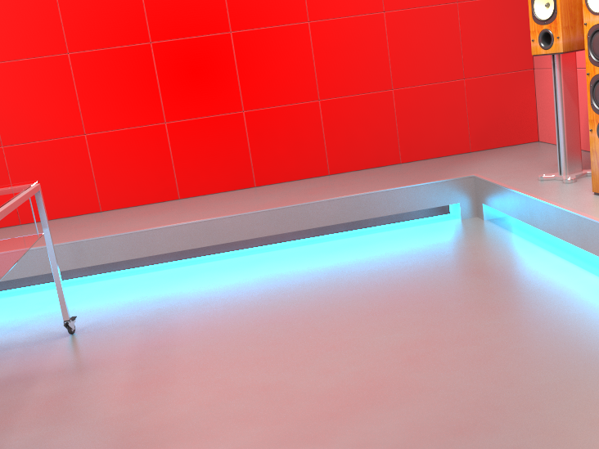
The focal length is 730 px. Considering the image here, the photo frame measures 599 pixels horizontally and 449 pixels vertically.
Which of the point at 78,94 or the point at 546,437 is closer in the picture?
the point at 546,437

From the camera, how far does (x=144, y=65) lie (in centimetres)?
455

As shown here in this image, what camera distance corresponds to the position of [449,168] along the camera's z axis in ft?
14.6

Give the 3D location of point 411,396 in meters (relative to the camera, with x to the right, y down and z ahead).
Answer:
(0.34, 0.52, 2.19)

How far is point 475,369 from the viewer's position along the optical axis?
2.30 meters

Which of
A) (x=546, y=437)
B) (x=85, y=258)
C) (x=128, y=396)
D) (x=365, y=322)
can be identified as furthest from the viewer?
(x=85, y=258)

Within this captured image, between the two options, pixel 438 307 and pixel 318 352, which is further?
pixel 438 307

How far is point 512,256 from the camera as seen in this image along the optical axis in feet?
11.1

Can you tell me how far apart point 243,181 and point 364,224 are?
93cm

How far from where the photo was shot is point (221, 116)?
4.68 metres

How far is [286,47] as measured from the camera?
464 centimetres

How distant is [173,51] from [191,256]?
4.32ft

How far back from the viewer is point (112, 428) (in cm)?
228

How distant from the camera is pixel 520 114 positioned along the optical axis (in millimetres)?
4947

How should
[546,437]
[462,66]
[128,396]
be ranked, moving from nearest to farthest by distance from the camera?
[546,437]
[128,396]
[462,66]

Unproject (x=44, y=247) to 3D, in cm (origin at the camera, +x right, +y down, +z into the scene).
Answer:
(-135, 12, 390)

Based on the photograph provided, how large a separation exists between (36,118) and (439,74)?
259cm

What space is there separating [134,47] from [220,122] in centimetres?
69

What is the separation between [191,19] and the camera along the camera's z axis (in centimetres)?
453

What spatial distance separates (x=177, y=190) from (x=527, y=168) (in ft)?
7.18

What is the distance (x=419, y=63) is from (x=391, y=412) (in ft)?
10.4

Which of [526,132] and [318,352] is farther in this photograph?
[526,132]

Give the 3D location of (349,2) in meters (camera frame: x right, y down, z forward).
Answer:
(0.32, -1.42, 4.64)
